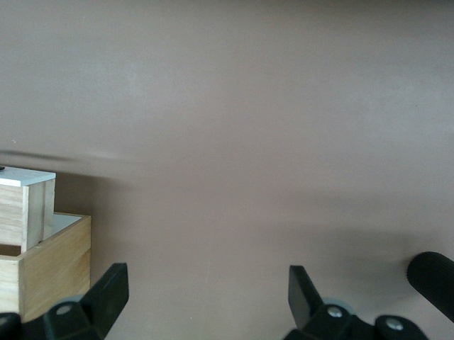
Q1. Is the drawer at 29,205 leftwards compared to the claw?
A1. yep

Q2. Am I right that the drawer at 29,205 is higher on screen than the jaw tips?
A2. yep

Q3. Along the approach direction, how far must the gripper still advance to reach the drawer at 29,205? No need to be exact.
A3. ~0.26m

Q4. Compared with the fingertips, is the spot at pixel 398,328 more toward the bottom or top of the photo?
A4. bottom

